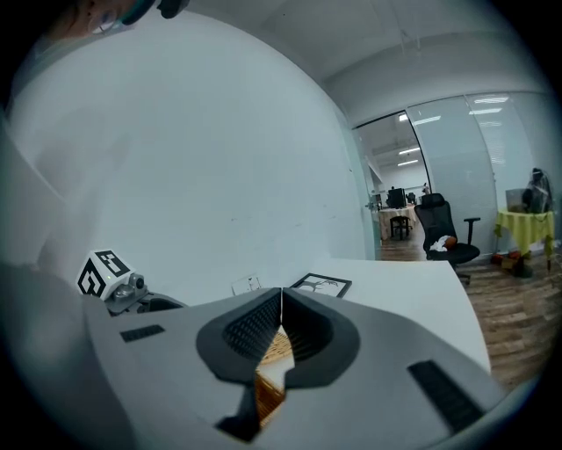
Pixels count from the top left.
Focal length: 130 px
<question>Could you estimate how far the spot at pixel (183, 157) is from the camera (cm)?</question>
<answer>28.6 centimetres</answer>
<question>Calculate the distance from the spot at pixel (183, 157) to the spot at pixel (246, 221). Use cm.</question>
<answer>25.5 centimetres</answer>
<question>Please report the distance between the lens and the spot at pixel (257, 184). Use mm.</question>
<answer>442 millimetres</answer>
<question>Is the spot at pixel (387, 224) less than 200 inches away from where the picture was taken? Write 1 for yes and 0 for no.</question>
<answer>1</answer>
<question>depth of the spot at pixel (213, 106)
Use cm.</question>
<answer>34.2 centimetres</answer>
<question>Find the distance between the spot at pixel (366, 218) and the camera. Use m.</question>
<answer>1.301 metres</answer>
